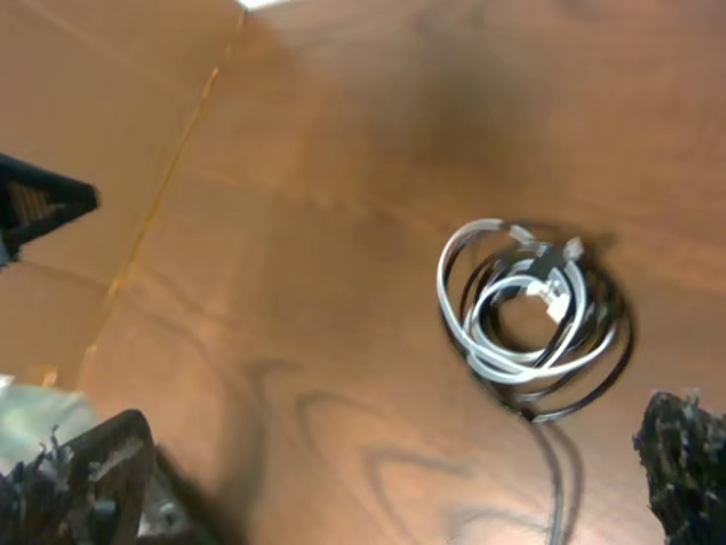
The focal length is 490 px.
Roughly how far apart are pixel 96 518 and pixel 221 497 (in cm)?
53.3

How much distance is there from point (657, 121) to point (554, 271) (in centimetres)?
14.0

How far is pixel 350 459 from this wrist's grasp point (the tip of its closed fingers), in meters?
0.384

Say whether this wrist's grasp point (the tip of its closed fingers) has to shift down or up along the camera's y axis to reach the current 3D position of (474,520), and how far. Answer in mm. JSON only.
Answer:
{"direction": "down", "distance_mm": 149}

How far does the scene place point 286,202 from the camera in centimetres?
65.4

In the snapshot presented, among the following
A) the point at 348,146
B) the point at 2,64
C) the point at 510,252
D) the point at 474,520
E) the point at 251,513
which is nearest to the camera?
the point at 474,520

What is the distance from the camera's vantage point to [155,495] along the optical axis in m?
0.577

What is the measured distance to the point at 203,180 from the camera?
0.843 meters

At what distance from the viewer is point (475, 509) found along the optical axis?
0.360 m

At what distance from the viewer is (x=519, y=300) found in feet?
1.278

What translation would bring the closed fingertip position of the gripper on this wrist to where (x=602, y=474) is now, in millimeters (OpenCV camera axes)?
(152, 97, 217)

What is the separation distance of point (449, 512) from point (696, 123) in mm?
341

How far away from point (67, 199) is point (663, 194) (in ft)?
1.312

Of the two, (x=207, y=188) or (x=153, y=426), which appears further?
(x=207, y=188)

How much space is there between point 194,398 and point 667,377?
55.4 centimetres

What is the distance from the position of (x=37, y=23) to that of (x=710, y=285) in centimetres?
93.9

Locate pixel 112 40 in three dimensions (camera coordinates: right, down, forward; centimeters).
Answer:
(-42.0, -39.0, 83.4)

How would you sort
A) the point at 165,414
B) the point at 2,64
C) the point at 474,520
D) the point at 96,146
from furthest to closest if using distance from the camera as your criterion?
the point at 96,146 > the point at 2,64 > the point at 165,414 > the point at 474,520

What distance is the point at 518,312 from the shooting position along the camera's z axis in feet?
1.270

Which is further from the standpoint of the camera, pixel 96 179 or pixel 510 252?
pixel 96 179

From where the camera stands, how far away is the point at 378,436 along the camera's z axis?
440 millimetres

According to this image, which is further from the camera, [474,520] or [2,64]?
[2,64]

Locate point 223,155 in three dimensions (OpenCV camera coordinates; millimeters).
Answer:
(-231, -195, 823)

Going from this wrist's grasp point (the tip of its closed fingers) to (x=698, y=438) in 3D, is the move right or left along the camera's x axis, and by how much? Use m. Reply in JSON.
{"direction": "right", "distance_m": 0.049}

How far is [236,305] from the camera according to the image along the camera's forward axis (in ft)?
2.160

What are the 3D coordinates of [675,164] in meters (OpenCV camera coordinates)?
(0.225, -0.078, 0.342)

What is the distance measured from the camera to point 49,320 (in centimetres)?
88.7
